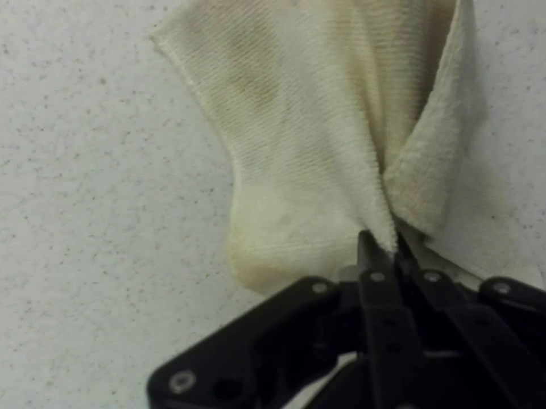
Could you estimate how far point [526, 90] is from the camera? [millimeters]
204 mm
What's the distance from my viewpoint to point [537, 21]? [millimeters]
197 mm
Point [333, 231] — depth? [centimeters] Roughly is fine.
18 cm
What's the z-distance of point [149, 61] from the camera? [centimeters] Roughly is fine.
22 cm
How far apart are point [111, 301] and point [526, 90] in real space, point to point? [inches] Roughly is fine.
10 in
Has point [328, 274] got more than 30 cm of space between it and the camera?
no
